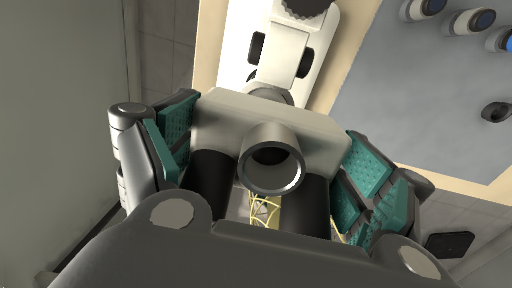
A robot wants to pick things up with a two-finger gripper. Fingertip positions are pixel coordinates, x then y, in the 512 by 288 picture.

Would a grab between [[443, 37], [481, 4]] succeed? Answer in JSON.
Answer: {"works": true}

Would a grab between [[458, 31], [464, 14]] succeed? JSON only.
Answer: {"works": false, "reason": "too_narrow"}

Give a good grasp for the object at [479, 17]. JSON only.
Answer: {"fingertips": [[454, 43], [469, 0]]}

